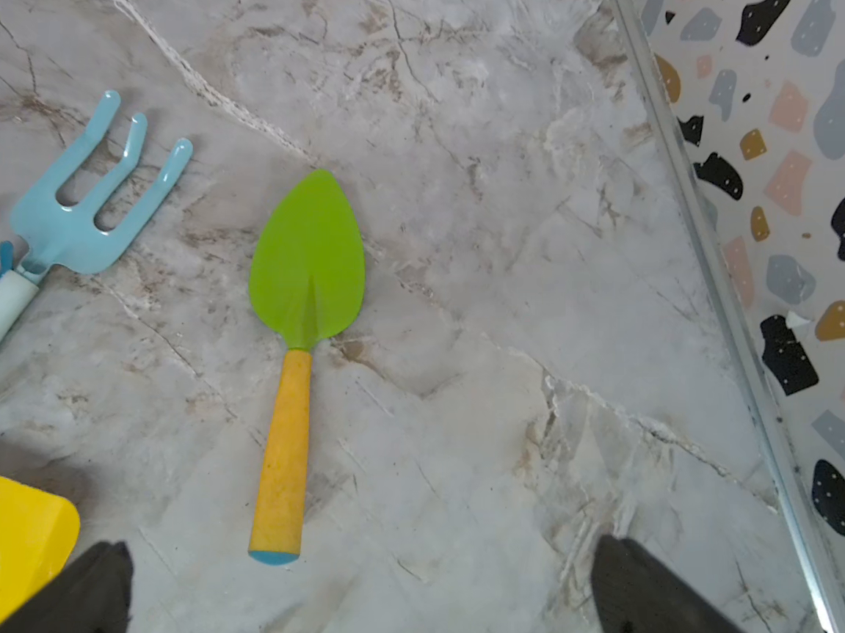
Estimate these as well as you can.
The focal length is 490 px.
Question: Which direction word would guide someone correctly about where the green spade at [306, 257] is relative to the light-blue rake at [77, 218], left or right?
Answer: right

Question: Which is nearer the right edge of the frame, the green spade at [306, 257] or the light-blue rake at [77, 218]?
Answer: the green spade

